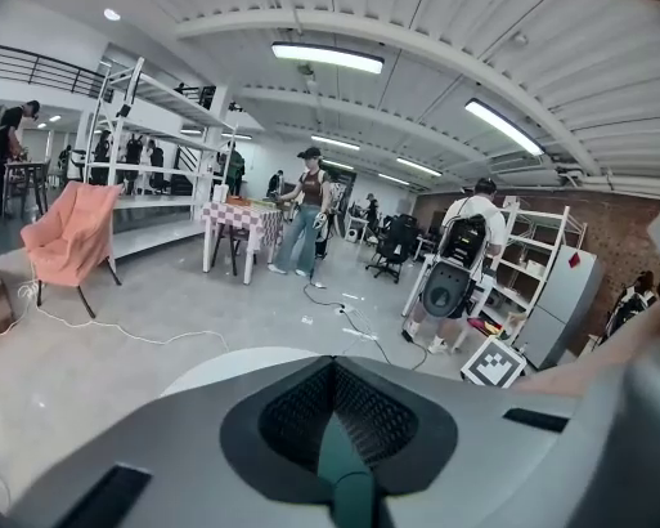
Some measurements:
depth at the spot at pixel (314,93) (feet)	8
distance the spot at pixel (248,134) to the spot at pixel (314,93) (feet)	10
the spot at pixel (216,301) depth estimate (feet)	5
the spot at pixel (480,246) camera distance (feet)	4
